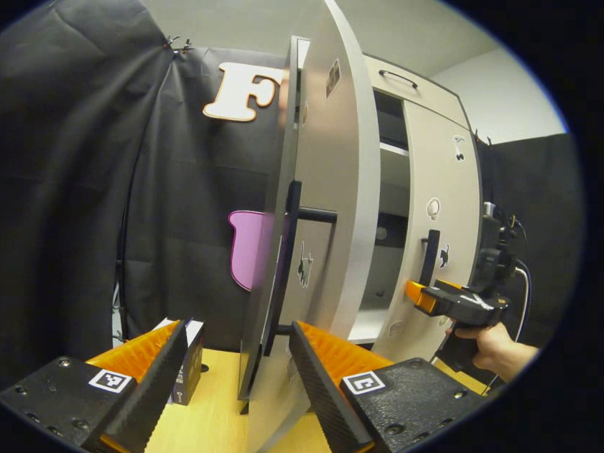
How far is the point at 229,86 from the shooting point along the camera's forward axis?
64.4 centimetres

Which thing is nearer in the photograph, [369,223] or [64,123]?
[369,223]

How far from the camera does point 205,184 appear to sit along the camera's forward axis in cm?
64.3

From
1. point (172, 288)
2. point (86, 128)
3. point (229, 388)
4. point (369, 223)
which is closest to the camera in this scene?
point (369, 223)

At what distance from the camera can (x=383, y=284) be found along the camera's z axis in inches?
28.45

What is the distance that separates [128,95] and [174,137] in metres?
0.23

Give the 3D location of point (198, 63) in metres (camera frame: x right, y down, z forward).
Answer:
(-0.342, -0.733, 0.613)

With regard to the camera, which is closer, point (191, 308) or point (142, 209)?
point (142, 209)

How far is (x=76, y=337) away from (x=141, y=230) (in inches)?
17.01

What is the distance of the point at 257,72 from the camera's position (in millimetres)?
667

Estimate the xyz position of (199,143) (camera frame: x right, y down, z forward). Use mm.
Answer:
(-312, -303, 631)

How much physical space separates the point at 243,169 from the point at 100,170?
0.42 metres

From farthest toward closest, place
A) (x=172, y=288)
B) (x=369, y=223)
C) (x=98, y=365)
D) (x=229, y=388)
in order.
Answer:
(x=172, y=288), (x=229, y=388), (x=369, y=223), (x=98, y=365)

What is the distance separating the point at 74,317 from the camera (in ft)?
1.06

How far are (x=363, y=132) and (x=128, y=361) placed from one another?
0.19 metres

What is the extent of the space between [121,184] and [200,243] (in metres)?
0.32

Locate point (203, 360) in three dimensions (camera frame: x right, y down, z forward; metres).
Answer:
(-0.306, 0.539, 0.622)

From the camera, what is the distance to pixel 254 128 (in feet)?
2.21

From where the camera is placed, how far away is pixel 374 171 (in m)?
0.13

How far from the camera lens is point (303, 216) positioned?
15.2 cm

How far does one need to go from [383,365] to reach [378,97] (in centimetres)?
56.9

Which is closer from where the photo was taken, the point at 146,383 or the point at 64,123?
the point at 146,383

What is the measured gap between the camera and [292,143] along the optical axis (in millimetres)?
373
